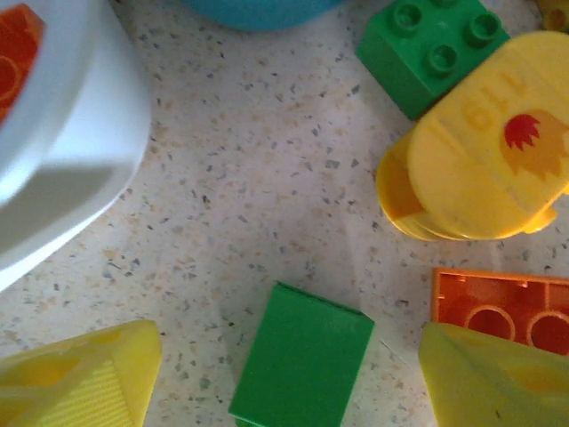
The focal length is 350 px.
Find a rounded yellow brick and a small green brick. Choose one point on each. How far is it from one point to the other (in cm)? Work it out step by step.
Rounded yellow brick: pixel (484, 164), depth ≈ 8.7 cm
Small green brick: pixel (302, 357), depth ≈ 9.9 cm
Offset across the image ≈ 7.0 cm
Depth offset = 9.9 - 8.7 = 1.2 cm
Total distance = √(offset across the image² + depth offset²) = √(7.0² + 1.2²) = 7.1 cm
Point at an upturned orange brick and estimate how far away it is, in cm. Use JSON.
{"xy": [502, 307], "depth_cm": 10.1}
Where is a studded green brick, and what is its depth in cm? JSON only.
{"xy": [431, 49], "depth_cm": 10.0}
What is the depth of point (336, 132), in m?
0.120
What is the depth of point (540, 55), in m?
0.090
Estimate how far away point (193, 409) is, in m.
0.110
